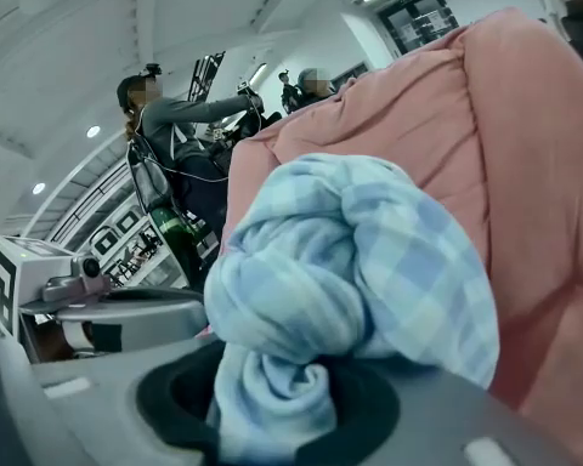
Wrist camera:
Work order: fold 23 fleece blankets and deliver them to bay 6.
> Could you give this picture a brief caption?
Gripper holding checkered fabric in a workspace
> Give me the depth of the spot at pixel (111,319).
About 2.8 in.
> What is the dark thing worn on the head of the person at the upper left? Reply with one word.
Cap
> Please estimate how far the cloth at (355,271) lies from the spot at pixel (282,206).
About 1.7 in.
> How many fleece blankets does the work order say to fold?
The work order says to fold 23 fleece blankets.
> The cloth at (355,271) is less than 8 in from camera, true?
Yep.
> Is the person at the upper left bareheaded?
No, that person is wearing a dark cap with a device on it.
